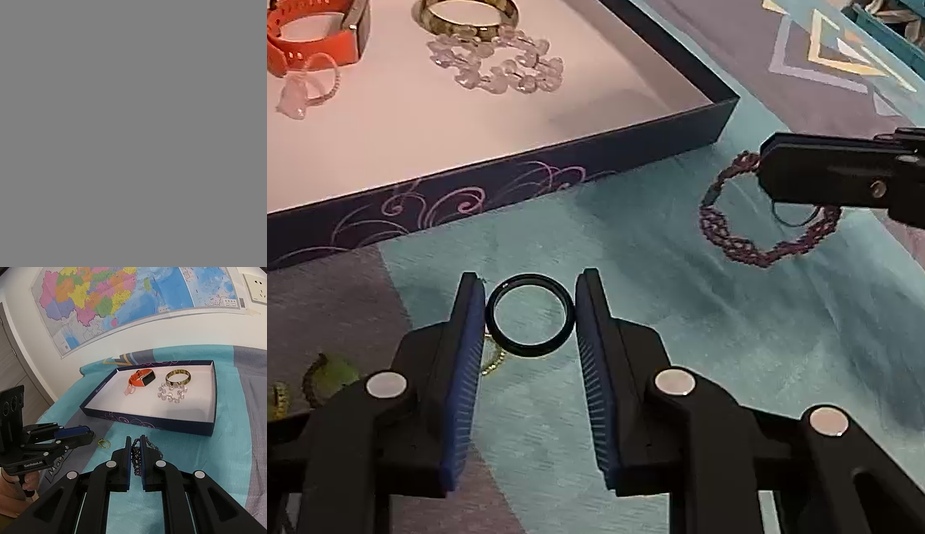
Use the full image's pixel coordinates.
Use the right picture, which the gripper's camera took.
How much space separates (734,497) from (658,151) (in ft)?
0.650

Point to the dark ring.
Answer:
[527,317]

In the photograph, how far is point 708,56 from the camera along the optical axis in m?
0.329

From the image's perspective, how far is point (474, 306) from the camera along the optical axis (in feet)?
0.362

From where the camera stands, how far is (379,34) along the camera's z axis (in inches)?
9.70

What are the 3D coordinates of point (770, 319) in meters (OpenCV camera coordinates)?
(0.075, 0.025, 0.212)

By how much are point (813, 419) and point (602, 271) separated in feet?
0.433

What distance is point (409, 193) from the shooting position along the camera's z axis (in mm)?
164

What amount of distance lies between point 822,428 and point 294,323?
6.14 inches

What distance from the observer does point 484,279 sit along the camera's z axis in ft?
0.608

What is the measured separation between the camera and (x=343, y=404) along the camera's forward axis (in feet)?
0.245

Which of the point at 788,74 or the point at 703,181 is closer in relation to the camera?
the point at 703,181

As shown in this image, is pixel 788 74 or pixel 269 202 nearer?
pixel 269 202

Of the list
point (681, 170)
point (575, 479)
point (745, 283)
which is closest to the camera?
point (575, 479)

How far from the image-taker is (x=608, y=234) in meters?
0.215

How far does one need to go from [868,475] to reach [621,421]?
0.041 m

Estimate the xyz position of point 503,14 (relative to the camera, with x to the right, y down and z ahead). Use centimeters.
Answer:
(-5.6, -15.9, 29.2)

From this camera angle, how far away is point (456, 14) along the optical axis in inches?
10.99
